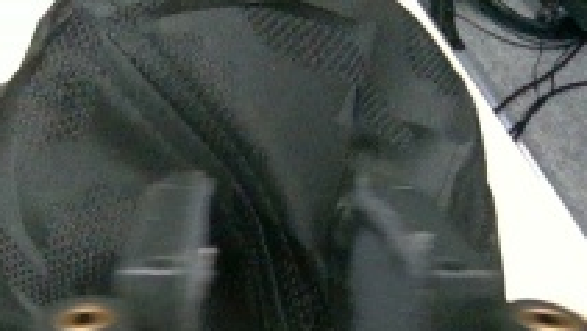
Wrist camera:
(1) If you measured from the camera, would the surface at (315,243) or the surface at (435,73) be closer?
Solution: the surface at (315,243)
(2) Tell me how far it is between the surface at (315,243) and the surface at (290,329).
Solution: 19 mm
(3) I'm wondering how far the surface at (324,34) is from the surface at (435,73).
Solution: 32 mm
